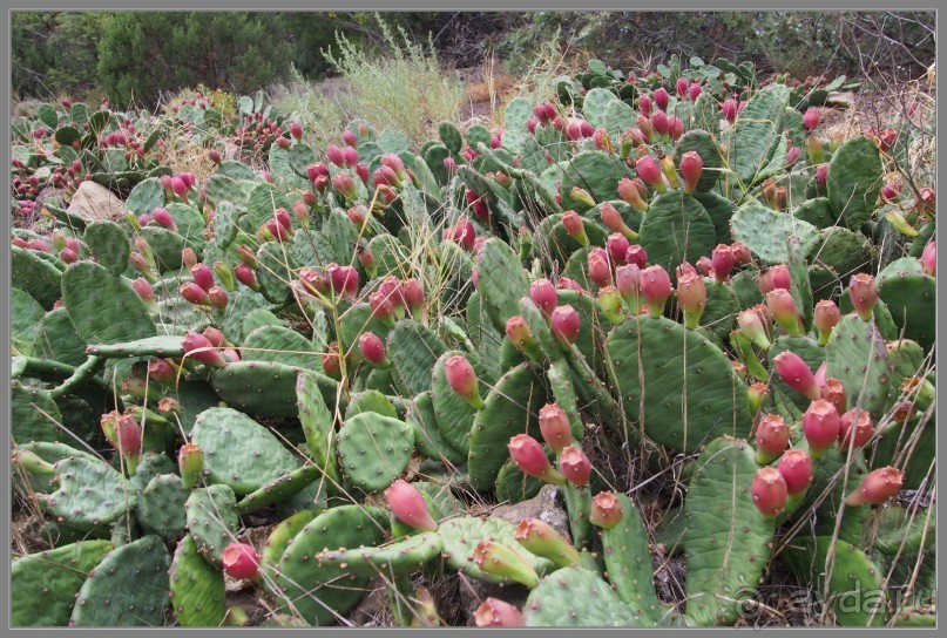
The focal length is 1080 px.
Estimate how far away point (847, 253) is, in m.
1.401
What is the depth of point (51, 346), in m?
1.438
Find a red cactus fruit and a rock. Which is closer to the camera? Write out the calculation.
Red cactus fruit: pixel (820, 426), depth: about 93.3 cm
Rock: pixel (539, 510), depth: about 108.7 cm
Comparison: 93.3 < 108.7
Closer to the camera: red cactus fruit
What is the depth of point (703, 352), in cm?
105.7
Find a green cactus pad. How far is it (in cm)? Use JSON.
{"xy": [723, 534], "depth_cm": 99.0}
